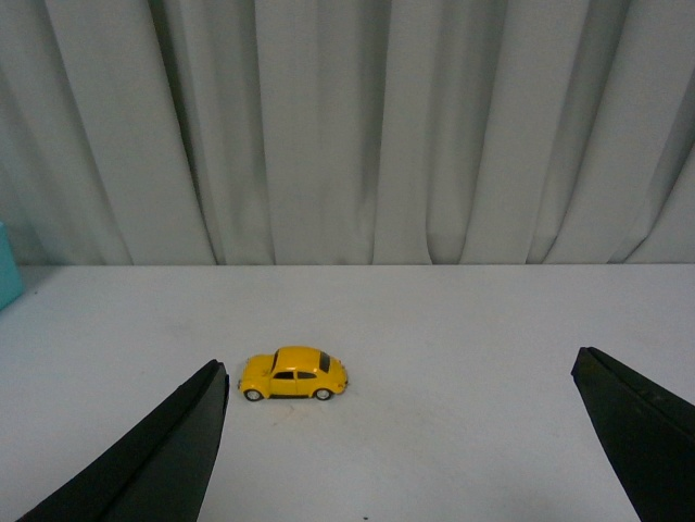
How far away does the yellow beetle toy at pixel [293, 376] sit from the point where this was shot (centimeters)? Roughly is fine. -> 39 cm or so.
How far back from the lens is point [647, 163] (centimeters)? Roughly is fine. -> Looks like 52 cm.
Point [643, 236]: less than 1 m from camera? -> yes
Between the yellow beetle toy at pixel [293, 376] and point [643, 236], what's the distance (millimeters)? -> ~536 mm
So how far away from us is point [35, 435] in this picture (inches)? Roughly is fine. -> Depth: 16 in.
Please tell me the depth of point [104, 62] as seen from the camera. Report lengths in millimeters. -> 468 mm.
